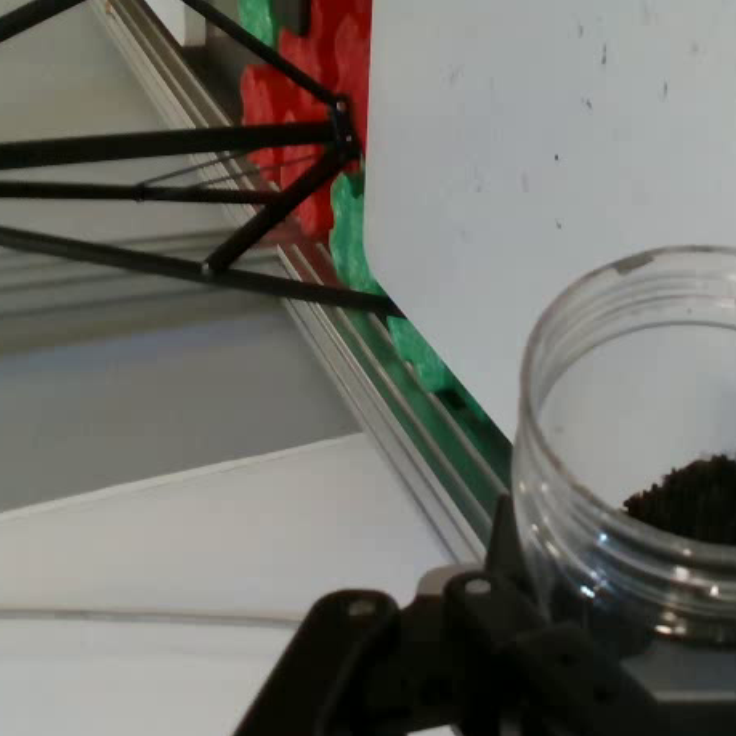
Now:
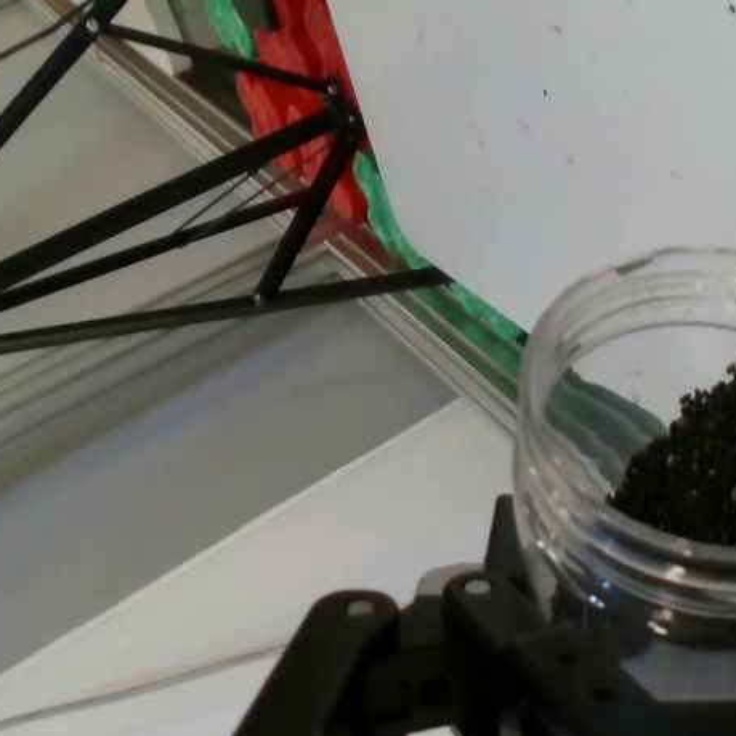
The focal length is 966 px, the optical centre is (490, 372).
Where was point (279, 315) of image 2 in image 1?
[214, 297]
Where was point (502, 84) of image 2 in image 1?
[517, 139]
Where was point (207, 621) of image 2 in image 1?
[39, 569]
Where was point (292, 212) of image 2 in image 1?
[254, 209]
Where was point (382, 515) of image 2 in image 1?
[251, 519]
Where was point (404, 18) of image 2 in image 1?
[443, 55]
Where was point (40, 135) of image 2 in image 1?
[22, 61]
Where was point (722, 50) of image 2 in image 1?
[733, 161]
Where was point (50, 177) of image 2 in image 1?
[19, 102]
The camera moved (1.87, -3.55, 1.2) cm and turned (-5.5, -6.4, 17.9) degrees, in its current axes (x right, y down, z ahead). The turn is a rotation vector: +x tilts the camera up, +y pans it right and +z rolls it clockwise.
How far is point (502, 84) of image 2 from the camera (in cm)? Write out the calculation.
Match in image 1: (517, 139)
Lens distortion: small
With the camera's turn undone = (517, 139) rotated by (5.5, 6.4, -17.9) degrees = (536, 24)
Shift in y = 24 - 84 = -60 px
Pixels from centre = 24 - 372 = -348 px
Depth = (focal length * move down - pixels from centre * move ahead) / shift = (966 * (-3.55) - (-348) * 1.2) / (-60) = (-3429.3 - (-417.6)) / (-60) = -3011.7 / (-60) = 50.2 cm
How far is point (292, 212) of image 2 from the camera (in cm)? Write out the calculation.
Match in image 1: (254, 209)
Lens distortion: small
With the camera's turn undone = (254, 209) rotated by (5.5, 6.4, -17.9) degrees = (309, 182)
Shift in y = 182 - 212 = -30 px
Pixels from centre = 182 - 372 = -190 px
Depth = (focal length * move down - pixels from centre * move ahead) / shift = (966 * (-3.55) - (-190) * 1.2) / (-30) = (-3429.3 - (-228)) / (-30) = -3201.3 / (-30) = 106.7 cm
